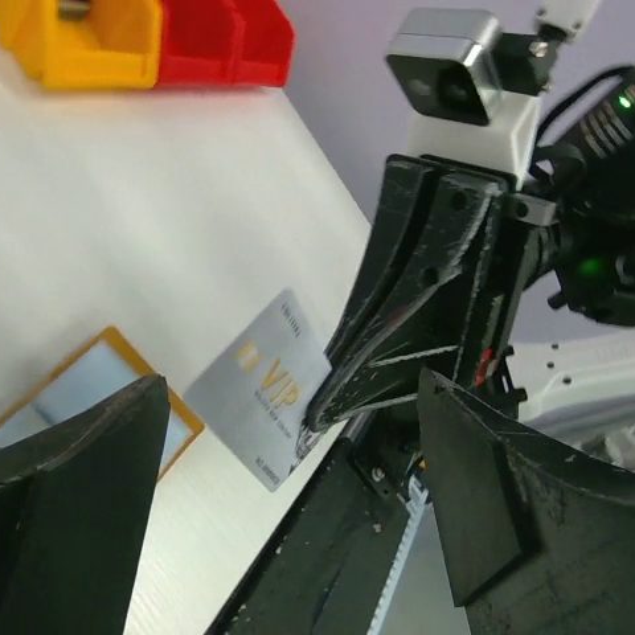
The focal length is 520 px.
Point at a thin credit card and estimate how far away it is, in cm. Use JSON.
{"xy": [252, 396], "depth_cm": 19.2}
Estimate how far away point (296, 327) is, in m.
0.20
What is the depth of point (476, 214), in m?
0.21
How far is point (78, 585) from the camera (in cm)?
8.8
